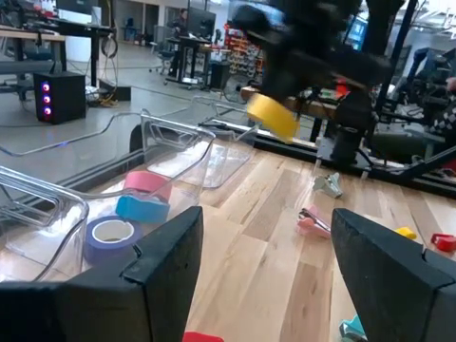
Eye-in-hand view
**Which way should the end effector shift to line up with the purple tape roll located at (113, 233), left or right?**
left

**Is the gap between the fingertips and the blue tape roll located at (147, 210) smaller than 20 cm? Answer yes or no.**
no

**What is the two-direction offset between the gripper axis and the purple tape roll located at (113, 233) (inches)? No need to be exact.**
left 6 in and down 5 in

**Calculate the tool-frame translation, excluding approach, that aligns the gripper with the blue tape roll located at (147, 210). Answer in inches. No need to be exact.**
left 5 in and down 4 in

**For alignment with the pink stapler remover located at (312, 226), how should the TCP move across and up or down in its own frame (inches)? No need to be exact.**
right 4 in and down 7 in

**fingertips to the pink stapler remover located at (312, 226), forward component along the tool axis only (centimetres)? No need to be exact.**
31 cm

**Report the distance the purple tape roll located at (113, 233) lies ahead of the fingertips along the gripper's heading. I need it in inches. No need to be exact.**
8 in

